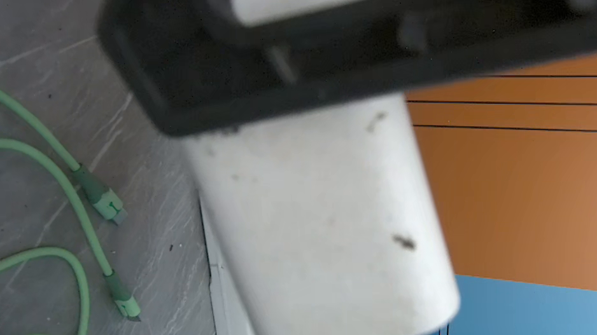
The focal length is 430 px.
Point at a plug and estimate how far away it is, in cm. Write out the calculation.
Location: (102, 200)
Edges: (74, 171), (123, 220)
Span in pixels = √((123 - 74)² + (220 - 171)²) = 69 px
Real span ≈ 3.4 cm
Distance from the camera = focal length · real span / span in pixels = 430 · 3.4 / 69 = 21.2 cm
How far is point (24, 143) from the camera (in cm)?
17.6
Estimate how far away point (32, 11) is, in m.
0.175
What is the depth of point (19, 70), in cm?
17.2
